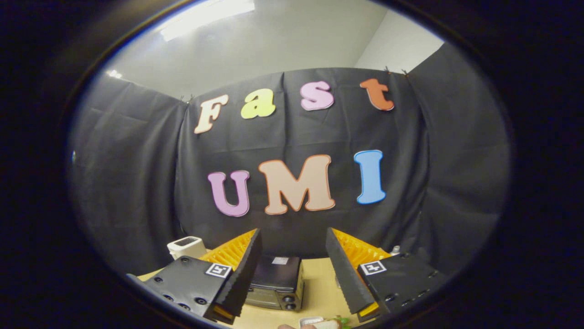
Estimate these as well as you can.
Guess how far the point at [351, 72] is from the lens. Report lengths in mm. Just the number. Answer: 770
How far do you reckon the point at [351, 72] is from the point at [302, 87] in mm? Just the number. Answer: 389
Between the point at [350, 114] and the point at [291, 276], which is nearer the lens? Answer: point at [291, 276]
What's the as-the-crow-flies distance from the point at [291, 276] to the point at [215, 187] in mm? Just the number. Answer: 754
